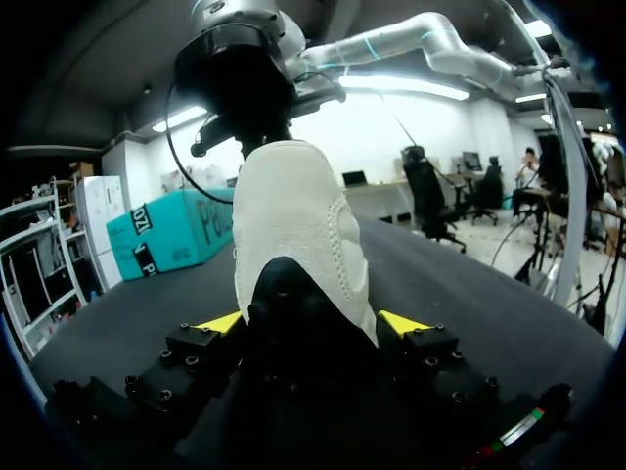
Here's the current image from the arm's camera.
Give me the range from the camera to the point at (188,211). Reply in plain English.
Roughly 0.35 meters from the viewpoint.
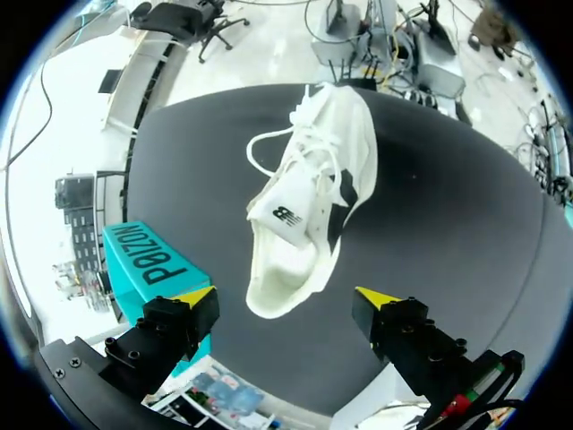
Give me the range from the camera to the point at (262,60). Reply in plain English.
Roughly 1.08 meters from the viewpoint.
